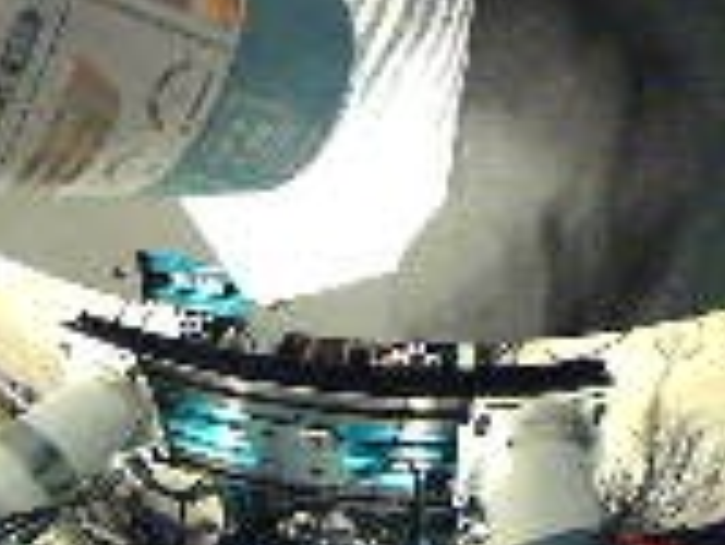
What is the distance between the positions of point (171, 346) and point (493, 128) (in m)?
0.43

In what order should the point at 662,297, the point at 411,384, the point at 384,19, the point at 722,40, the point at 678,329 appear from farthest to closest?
the point at 678,329
the point at 411,384
the point at 662,297
the point at 722,40
the point at 384,19

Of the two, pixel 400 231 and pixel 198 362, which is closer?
pixel 400 231

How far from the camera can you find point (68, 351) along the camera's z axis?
468 mm

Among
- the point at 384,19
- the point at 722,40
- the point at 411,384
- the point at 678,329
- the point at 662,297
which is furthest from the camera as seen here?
the point at 678,329

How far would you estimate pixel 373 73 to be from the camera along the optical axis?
0.17 metres

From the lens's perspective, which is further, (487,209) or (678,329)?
(678,329)

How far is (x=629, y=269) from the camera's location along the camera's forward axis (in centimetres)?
24.1

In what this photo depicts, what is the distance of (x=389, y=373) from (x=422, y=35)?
1.151ft

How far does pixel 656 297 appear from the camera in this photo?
246 mm

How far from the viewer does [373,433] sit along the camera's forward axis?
1.463ft

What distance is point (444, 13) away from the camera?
161mm

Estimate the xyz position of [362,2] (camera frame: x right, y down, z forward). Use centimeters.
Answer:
(0.1, -11.2, 14.8)

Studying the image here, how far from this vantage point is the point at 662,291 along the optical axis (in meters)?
0.24

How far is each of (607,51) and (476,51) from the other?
0.257 ft

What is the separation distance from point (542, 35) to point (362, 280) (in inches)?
7.21

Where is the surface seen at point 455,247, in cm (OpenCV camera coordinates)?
(5.5, -1.3, 25.2)

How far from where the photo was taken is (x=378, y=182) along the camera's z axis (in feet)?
0.67

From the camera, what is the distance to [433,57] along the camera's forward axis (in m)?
0.17

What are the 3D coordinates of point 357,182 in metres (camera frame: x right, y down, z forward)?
(-0.003, -0.044, 0.205)

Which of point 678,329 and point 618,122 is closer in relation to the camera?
point 618,122

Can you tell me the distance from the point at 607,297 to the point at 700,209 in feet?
0.26

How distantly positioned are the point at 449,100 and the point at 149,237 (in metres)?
0.24
